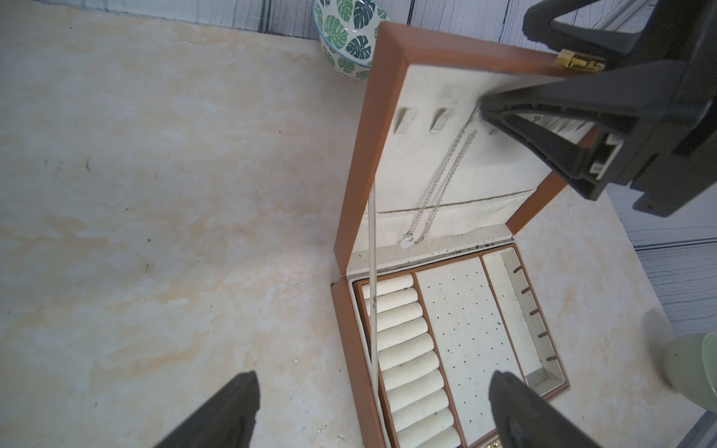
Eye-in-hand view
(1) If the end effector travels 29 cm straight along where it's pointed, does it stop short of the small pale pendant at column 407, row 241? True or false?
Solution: False.
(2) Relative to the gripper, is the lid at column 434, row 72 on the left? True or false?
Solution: False.
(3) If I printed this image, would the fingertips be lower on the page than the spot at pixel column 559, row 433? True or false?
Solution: False.
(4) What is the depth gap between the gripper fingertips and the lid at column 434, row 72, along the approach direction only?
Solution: 6.1 cm ahead.
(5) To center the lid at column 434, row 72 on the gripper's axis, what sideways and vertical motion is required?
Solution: Aligning the claw with the lid at column 434, row 72 in gripper coordinates takes 2.9 cm to the right and 9.8 cm up.
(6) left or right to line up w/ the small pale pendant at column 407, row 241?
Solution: Should be right.
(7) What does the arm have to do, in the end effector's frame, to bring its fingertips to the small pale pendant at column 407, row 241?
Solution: Shift 3.9 cm to the right, 2.5 cm down and 15.1 cm forward.
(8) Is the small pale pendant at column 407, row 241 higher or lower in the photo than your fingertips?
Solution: The small pale pendant at column 407, row 241 is higher in the photo.
